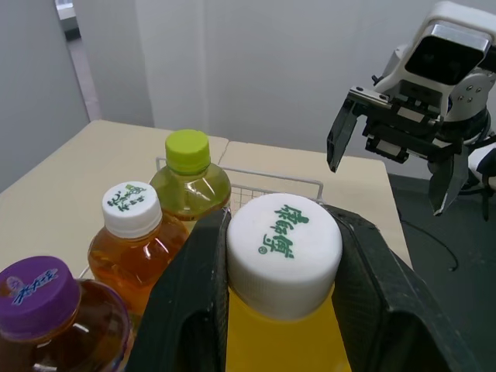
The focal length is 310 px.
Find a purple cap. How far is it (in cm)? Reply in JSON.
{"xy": [40, 292], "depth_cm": 12.1}
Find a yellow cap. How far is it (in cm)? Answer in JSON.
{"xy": [187, 146], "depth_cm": 20.6}
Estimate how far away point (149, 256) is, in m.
0.177
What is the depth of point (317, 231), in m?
0.079
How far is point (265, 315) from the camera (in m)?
0.080
